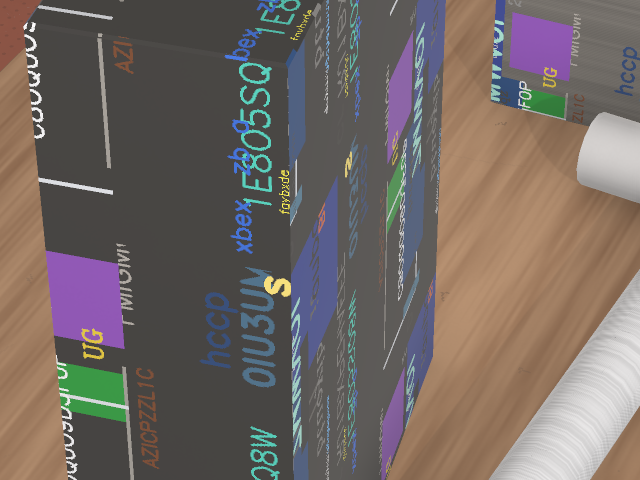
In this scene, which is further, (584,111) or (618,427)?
(584,111)

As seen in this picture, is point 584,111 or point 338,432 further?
point 584,111

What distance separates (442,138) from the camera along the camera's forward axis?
862 mm

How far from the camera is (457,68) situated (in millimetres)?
897

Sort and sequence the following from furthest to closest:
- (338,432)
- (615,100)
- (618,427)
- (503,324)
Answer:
(615,100) > (503,324) > (618,427) > (338,432)

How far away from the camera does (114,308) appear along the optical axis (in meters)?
0.572

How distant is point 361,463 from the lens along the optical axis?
67.7 centimetres

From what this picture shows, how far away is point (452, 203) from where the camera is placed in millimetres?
831

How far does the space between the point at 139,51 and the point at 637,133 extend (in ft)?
1.095

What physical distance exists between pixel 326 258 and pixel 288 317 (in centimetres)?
3.1

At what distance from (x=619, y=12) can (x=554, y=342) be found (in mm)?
131

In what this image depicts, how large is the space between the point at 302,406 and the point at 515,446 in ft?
0.445

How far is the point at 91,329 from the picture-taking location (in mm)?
579

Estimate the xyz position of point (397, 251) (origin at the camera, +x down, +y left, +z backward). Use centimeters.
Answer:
(0.3, -2.2, -67.5)

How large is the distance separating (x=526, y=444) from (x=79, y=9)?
236 mm

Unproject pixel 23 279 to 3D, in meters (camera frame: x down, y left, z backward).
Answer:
(0.013, 0.101, -0.799)

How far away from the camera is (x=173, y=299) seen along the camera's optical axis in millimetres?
565

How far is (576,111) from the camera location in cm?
86.4

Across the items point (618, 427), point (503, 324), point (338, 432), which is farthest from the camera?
point (503, 324)

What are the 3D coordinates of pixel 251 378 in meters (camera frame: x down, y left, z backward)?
(0.034, 0.017, -0.574)

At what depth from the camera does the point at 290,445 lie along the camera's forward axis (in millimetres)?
585

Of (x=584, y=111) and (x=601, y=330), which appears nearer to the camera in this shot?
(x=601, y=330)

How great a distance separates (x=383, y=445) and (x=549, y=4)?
209 millimetres
